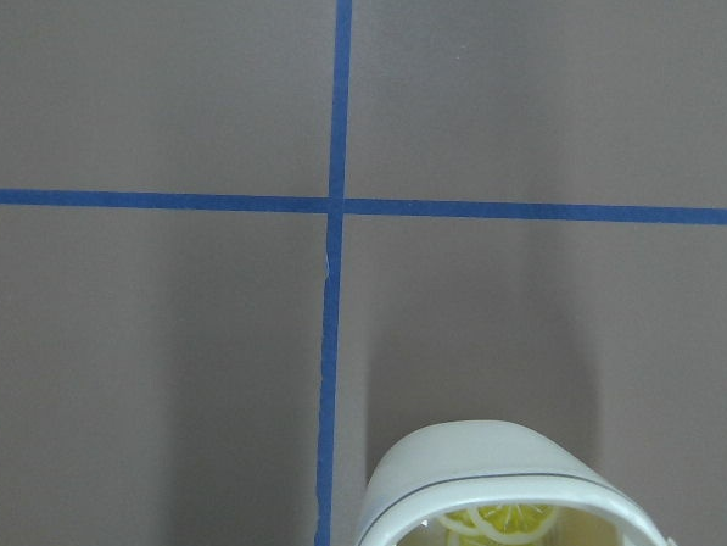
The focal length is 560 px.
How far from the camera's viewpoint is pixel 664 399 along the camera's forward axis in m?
0.346

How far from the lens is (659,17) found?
13.90 inches

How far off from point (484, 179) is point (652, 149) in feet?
0.351

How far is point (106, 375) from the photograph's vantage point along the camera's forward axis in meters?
0.363

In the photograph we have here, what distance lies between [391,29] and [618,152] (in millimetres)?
164

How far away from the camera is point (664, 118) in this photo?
1.151 feet

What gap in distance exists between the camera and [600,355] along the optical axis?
348mm

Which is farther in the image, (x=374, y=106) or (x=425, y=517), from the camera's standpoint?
(x=374, y=106)

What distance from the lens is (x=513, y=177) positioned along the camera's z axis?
354mm

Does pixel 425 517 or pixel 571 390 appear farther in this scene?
pixel 571 390

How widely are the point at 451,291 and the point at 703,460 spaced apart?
18.6 centimetres

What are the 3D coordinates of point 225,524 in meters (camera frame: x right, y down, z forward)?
(-0.086, 0.158, 0.356)

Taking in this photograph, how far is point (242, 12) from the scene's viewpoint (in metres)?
0.366

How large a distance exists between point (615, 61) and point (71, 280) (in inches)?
14.77

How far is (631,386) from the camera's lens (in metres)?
0.347

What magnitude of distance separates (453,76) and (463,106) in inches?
0.81

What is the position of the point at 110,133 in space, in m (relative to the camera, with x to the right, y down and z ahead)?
(-0.164, -0.091, 0.368)

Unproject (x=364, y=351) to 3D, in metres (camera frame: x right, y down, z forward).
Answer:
(0.001, 0.050, 0.355)

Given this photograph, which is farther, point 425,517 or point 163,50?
point 163,50

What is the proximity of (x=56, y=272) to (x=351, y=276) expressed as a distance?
0.191 meters

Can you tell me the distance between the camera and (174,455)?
0.359m
